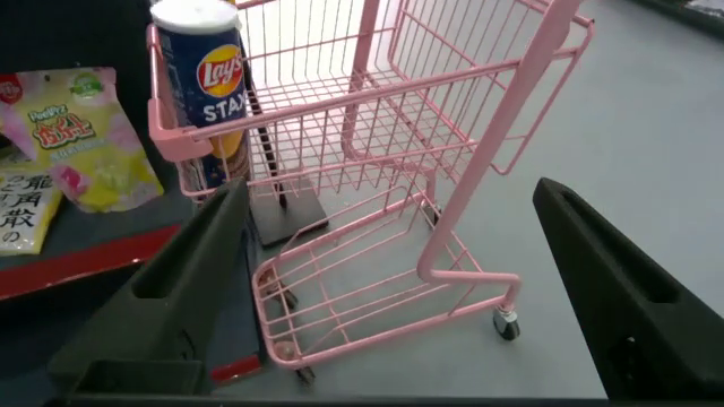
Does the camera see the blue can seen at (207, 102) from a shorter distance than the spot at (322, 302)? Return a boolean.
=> True
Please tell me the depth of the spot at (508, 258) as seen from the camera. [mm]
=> 1125 millimeters
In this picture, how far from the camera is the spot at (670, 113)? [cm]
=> 165.6 centimeters
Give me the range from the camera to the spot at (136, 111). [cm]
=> 53.8 centimeters
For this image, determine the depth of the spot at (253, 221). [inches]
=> 45.8 inches
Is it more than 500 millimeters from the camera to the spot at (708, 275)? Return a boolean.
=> True
